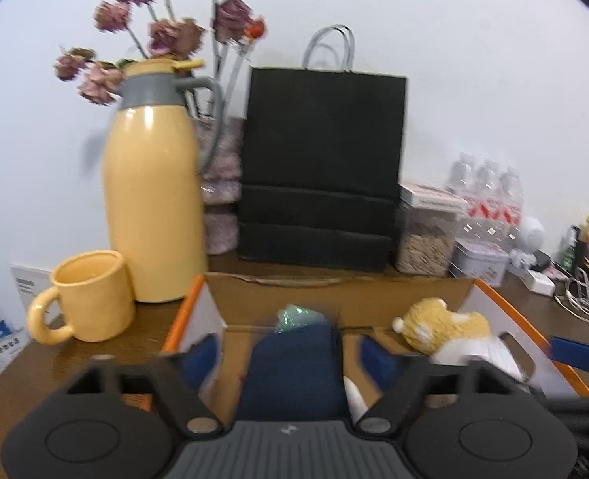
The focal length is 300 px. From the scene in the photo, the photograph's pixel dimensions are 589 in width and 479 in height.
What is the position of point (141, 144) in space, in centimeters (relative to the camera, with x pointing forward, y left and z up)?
(29.3, 17.3, 11.2)

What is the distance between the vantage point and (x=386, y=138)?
0.401m

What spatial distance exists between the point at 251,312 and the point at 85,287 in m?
0.183

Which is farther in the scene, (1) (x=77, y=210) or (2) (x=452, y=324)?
(1) (x=77, y=210)

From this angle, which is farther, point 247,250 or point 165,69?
point 247,250

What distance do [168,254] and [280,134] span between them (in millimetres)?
233

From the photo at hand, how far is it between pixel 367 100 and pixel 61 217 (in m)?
0.805

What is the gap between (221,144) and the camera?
0.417 metres

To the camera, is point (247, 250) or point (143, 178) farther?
point (247, 250)

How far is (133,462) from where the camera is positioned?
0.038 metres

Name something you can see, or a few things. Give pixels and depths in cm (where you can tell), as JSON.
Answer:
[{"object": "yellow mug", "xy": [87, 295], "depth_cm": 24.7}, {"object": "open cardboard box", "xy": [368, 295], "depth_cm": 30.9}, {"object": "black paper bag", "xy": [321, 166], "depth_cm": 43.4}, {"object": "navy blue pouch", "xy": [296, 372]}, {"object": "yellow jug", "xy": [153, 190], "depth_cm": 30.9}, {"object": "shiny teal ball", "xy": [298, 317]}]

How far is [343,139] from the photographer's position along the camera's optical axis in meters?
0.413

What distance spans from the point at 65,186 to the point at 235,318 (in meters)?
0.667

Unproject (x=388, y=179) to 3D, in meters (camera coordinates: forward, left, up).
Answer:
(0.425, -0.142, 0.092)

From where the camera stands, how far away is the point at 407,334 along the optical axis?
0.933ft

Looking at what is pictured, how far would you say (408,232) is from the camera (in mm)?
457

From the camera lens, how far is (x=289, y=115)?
15.87 inches

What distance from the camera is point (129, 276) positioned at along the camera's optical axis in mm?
329
